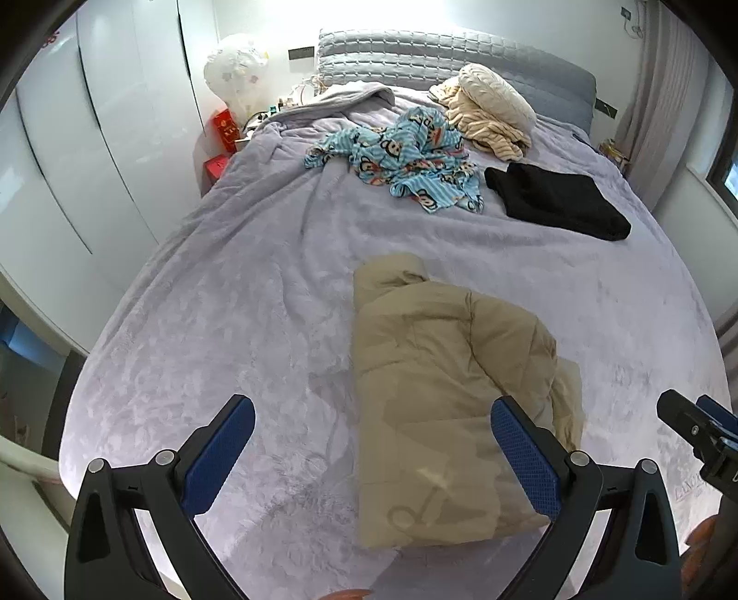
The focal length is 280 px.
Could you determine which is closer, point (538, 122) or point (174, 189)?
point (538, 122)

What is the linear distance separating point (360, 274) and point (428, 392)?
0.203 m

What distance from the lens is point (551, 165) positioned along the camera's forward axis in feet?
2.878

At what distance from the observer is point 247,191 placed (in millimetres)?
613

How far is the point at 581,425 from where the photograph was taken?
32.1 centimetres

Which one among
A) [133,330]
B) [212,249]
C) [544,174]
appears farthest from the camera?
[544,174]

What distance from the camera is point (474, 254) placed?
1.774 ft

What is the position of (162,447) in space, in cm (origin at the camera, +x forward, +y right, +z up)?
(31.1, -31.8, -20.3)

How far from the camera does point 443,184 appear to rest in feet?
2.089

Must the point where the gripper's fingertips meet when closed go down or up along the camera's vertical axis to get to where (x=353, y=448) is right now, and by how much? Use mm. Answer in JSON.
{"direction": "down", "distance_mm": 140}

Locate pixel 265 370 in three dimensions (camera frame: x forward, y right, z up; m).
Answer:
(0.397, -0.156, -0.085)

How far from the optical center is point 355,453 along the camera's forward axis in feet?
1.101

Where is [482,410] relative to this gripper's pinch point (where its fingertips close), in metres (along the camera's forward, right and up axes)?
(0.150, 0.121, -0.070)

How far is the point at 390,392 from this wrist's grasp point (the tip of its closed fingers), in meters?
0.174

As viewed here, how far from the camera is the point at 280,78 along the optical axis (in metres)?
1.239

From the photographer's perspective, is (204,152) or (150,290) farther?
(204,152)

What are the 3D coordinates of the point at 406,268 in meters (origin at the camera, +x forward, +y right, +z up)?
(0.387, 0.049, 0.061)

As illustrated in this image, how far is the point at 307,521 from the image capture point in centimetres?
27.9

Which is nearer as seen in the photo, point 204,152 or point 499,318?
point 499,318

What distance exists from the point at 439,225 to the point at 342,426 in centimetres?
44.3

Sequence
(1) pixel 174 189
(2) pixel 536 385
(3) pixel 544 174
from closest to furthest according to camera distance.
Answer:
1. (2) pixel 536 385
2. (3) pixel 544 174
3. (1) pixel 174 189

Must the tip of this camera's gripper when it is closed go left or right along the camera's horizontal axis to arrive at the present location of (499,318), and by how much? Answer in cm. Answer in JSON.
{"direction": "right", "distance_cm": 15.3}

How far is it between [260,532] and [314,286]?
0.400m

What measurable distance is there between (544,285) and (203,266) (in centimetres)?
69.7

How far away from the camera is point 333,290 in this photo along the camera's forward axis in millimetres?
488

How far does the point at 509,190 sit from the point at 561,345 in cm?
44.3

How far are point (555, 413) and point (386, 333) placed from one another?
284 millimetres
